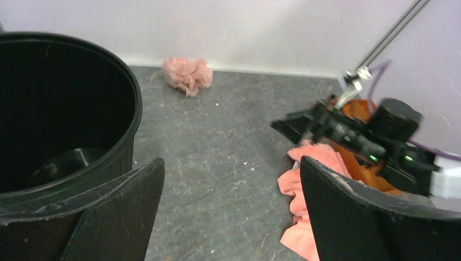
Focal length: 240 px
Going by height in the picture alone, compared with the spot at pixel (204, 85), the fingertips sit lower.
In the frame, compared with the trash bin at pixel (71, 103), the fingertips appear lower.
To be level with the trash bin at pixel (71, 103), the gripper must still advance 21.0 centimeters.
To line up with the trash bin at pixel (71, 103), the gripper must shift left.
